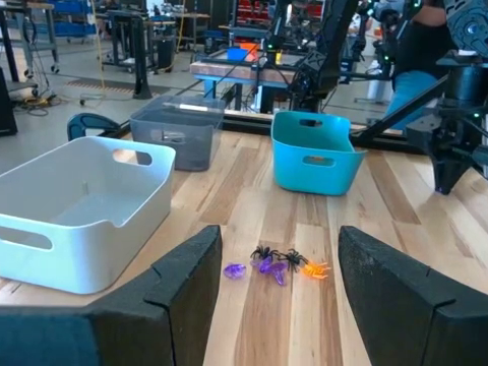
For alignment with the teal bin at (317, 161), what lateral step should the arm take (centimeters)? Round it. Use a full sentence.
Taken left-right from the claw, the teal bin at (317, 161) is located 9 centimetres to the right.
How much left-right adjustment before the fingers are lined up with the black spider at (293, 257) (centimeters)? Round it. Use a full sentence.
The left/right displacement of the black spider at (293, 257) relative to the tool tip is 3 centimetres to the right.
Do we move right or left to line up with the white bin at (64, 217)? Use a full sentence.
To line up with the white bin at (64, 217), the gripper must shift left.
